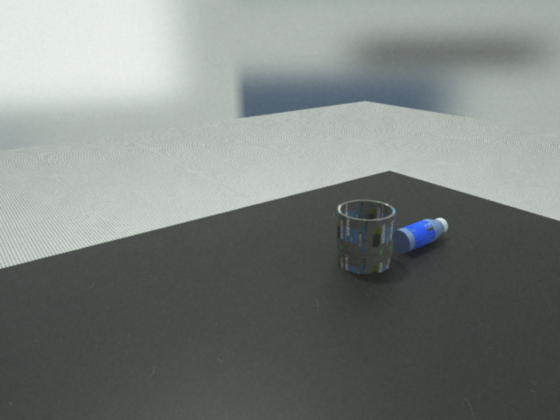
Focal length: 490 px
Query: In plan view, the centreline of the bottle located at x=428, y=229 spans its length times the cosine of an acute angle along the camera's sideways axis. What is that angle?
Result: 37 degrees
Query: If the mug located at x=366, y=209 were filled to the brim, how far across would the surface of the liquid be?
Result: 89 millimeters
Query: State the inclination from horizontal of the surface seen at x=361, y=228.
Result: 90 degrees
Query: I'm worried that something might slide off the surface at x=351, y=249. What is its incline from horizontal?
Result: 88 degrees
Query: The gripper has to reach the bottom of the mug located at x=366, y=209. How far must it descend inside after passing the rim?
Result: 97 millimeters
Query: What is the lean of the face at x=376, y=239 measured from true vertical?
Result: 1 degree
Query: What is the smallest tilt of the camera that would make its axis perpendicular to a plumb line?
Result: 21 degrees
